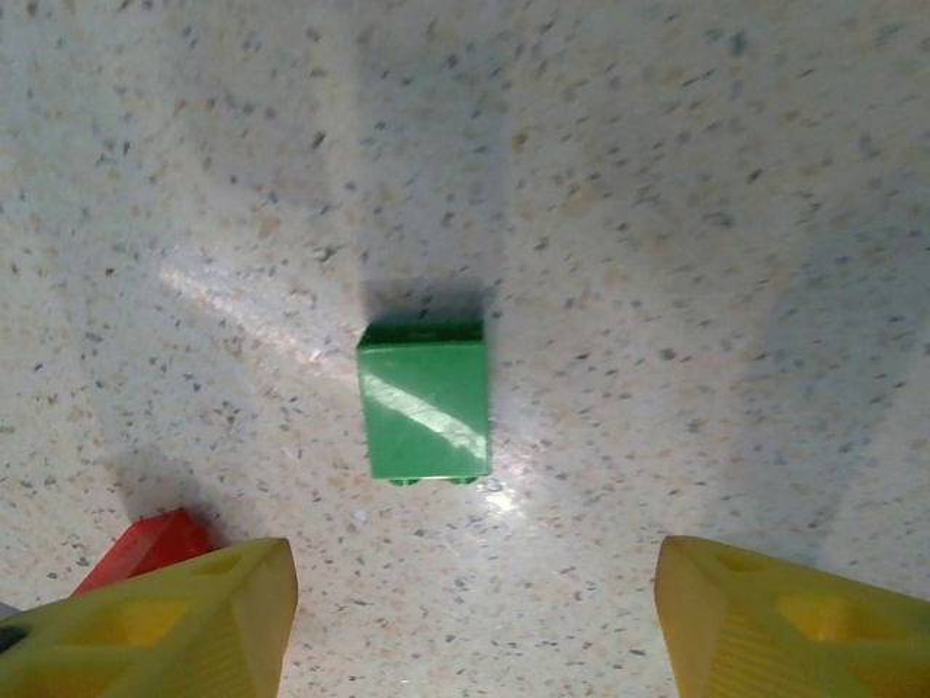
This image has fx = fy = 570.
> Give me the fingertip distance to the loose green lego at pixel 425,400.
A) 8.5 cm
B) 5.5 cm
B
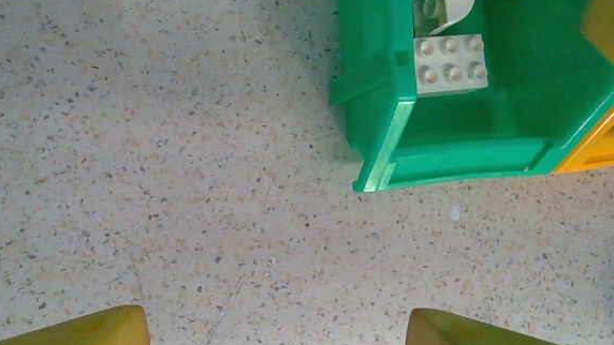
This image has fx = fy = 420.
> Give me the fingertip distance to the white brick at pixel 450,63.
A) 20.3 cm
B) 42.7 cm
A
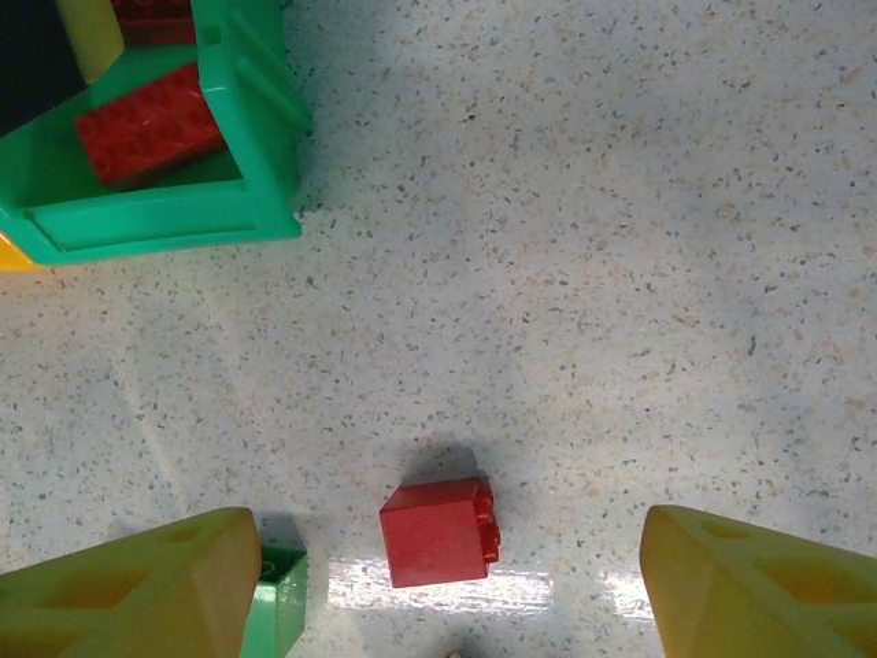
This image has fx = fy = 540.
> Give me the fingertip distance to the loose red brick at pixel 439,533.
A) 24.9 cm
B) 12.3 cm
B
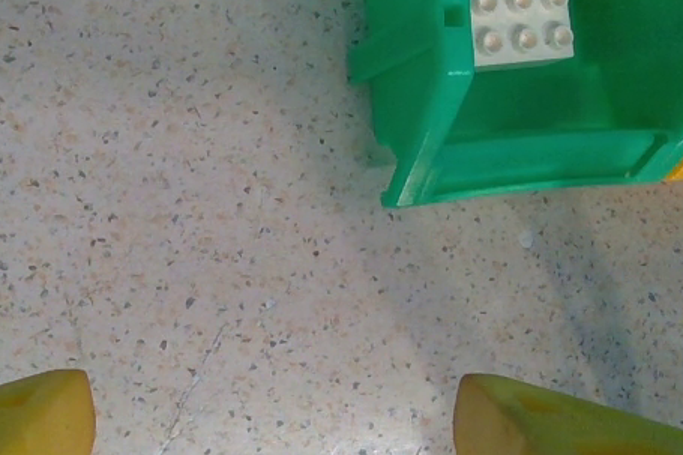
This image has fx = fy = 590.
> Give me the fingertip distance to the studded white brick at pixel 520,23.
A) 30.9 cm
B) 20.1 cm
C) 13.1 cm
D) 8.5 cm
B
